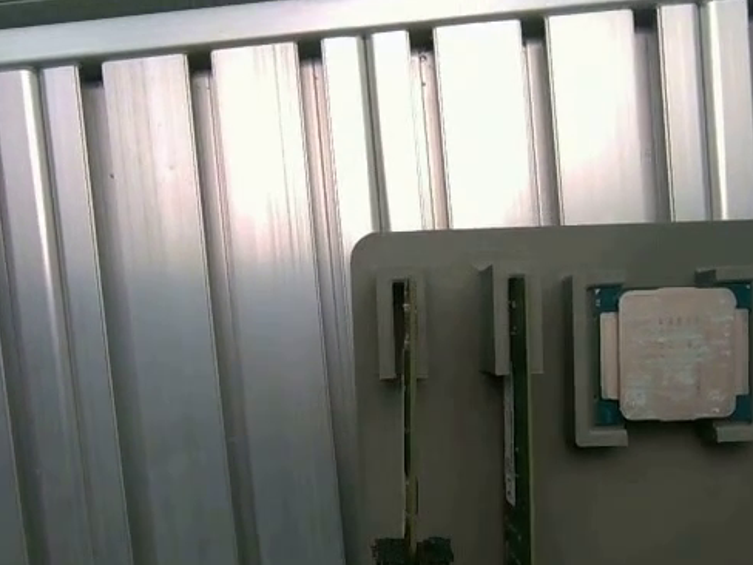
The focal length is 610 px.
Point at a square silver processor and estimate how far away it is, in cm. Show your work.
Location: (679, 337)
Edges: (678, 287), (678, 420)
Apparent span = 420 − 287 = 133 px
Actual span ≈ 4.3 cm
Depth = focal length × actual span ÷ apparent span = 610 × 4.3 ÷ 133 = 19.7 cm
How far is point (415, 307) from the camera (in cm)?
19.1
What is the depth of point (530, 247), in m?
0.208
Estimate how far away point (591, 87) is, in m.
0.215
